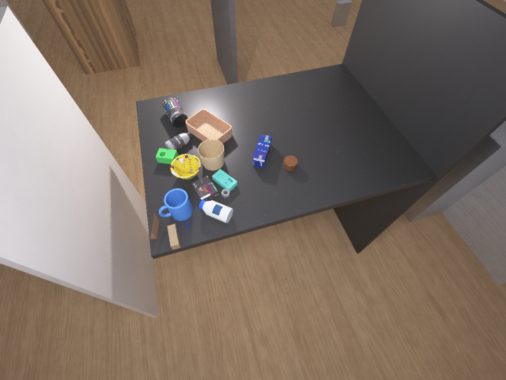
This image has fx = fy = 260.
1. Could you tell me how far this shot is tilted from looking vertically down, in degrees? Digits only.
32
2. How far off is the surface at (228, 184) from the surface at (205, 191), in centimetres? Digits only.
8.4
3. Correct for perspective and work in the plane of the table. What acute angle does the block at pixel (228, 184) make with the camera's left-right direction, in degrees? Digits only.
41
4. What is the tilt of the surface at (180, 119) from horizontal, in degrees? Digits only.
88
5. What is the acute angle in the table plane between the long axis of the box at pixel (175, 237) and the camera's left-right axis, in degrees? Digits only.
72
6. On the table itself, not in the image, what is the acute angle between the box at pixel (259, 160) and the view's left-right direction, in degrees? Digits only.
75
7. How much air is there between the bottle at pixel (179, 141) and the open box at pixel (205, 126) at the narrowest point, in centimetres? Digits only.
1.9
